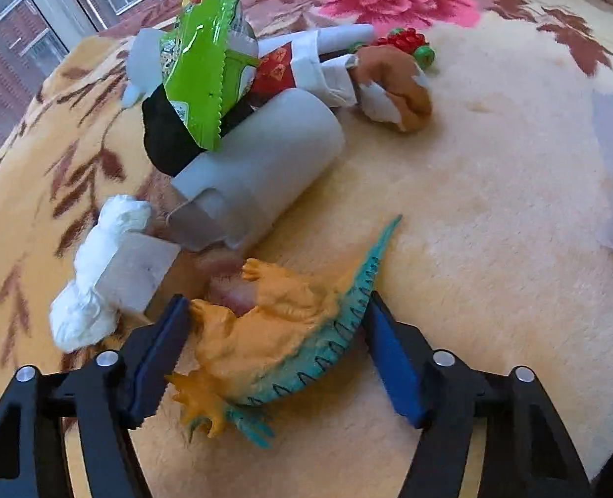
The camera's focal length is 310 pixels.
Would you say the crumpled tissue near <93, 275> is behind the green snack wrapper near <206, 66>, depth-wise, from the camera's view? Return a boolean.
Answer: True
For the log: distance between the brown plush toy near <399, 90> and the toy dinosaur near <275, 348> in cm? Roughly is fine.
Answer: Around 13 cm
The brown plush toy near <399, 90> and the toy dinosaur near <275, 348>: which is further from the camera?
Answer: The brown plush toy
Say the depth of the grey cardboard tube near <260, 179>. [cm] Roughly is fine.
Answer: Around 12 cm
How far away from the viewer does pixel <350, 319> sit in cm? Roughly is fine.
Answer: Around 9 cm
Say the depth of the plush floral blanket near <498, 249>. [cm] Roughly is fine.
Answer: Around 11 cm
